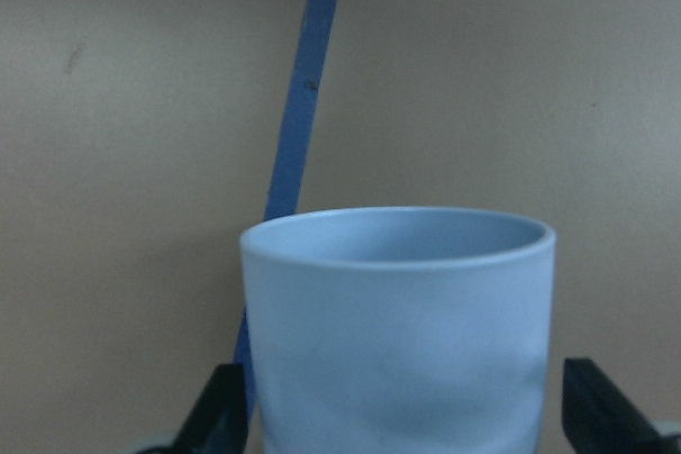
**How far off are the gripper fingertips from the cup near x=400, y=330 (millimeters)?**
56 mm

